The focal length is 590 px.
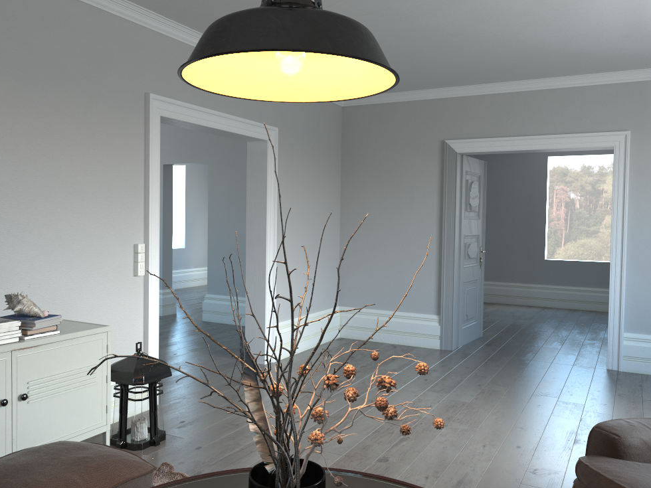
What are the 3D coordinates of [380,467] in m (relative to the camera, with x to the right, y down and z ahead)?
(0.30, 1.22, 3.22)

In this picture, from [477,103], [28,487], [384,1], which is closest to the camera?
[28,487]

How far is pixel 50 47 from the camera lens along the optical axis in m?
3.37

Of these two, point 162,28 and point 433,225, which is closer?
point 162,28

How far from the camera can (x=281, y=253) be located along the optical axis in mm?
5678

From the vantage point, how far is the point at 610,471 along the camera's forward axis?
216 cm

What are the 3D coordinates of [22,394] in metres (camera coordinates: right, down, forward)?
(-1.39, 0.69, 2.71)

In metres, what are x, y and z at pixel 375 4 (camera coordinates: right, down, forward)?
(0.32, -1.54, 3.78)

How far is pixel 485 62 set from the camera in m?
5.11

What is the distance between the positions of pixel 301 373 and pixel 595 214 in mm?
11322

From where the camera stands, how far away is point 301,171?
5.97 m

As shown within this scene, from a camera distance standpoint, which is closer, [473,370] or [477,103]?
[473,370]

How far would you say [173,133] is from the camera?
792 cm

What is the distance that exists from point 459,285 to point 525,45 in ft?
8.67

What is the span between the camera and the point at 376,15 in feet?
13.1

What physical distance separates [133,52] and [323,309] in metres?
3.50

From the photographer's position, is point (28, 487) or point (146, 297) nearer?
point (28, 487)

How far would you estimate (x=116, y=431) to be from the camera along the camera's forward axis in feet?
11.4

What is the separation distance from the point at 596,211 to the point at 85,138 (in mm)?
10224

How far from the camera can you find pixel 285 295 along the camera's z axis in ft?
19.0

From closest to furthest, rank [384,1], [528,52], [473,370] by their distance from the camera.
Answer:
[384,1] → [528,52] → [473,370]

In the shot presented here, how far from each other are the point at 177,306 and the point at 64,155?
5706mm

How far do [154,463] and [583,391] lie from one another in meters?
3.39
